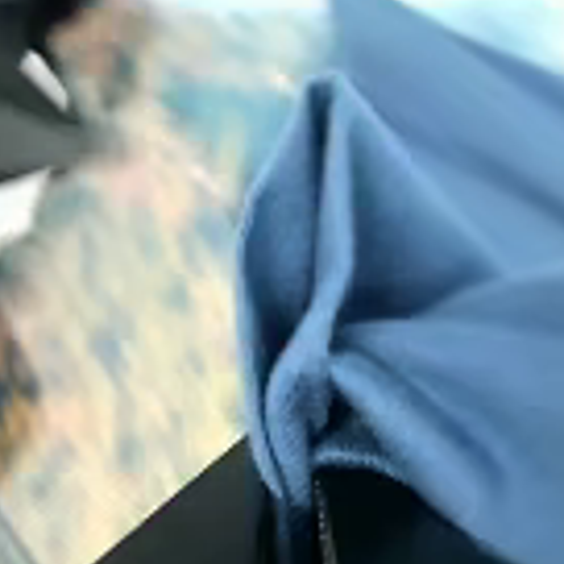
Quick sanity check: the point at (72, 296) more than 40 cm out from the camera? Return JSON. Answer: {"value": true}
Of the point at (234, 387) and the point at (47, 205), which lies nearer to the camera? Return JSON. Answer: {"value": "point at (234, 387)"}
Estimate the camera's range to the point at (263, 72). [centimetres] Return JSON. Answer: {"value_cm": 56.3}
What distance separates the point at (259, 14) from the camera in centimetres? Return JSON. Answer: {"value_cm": 57.6}
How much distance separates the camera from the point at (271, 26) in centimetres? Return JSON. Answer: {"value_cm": 56.6}
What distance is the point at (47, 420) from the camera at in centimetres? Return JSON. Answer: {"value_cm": 67.2}
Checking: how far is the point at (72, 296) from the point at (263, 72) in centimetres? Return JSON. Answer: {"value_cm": 22.1}
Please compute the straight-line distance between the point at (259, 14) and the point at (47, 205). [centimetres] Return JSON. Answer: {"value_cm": 23.7}
